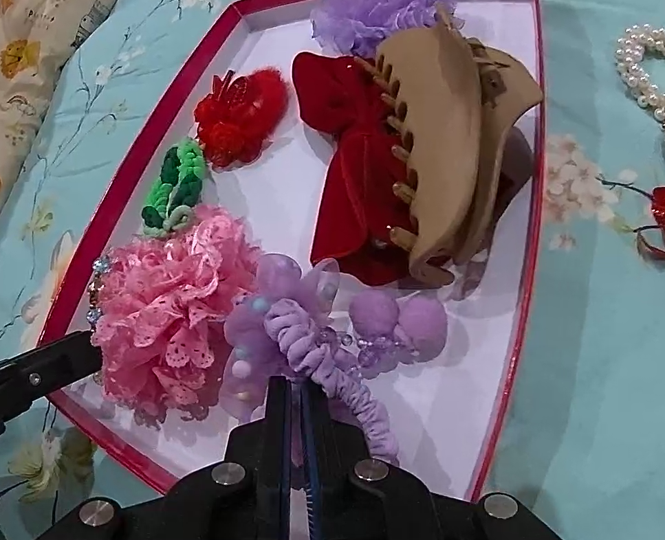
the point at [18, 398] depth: 4.7 in
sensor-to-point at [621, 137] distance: 5.8 in
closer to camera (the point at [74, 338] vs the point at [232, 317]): the point at [232, 317]
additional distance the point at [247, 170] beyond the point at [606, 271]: 3.4 in
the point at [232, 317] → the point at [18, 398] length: 3.5 in
